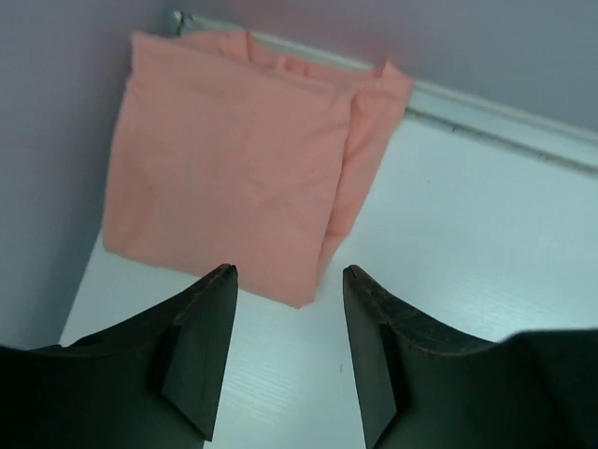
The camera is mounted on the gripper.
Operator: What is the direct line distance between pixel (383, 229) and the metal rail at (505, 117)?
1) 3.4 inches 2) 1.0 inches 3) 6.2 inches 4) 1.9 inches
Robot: 3
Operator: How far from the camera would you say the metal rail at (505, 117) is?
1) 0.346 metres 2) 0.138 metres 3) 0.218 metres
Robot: 1
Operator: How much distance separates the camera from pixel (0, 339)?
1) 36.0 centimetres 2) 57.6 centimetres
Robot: 1
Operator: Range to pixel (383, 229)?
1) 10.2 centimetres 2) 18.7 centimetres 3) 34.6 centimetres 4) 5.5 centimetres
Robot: 3
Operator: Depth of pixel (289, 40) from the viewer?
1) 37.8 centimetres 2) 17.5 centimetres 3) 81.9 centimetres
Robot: 1
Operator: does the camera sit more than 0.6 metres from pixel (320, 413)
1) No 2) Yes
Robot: 1
